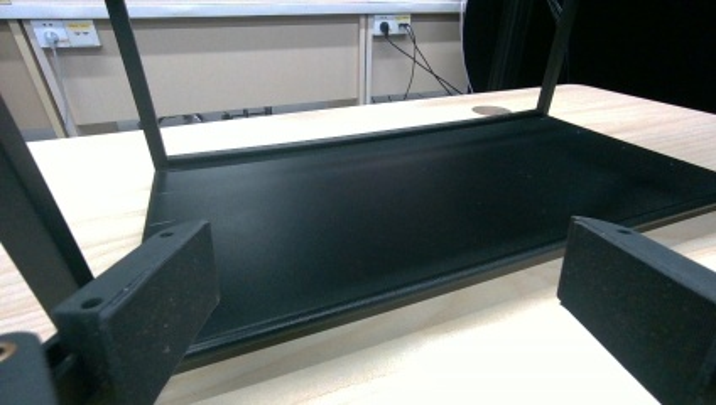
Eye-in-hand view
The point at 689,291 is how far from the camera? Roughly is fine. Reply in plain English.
Maybe 6 centimeters.
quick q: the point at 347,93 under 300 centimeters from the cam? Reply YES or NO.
YES
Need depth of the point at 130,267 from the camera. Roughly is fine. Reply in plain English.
It's about 7 centimeters away.
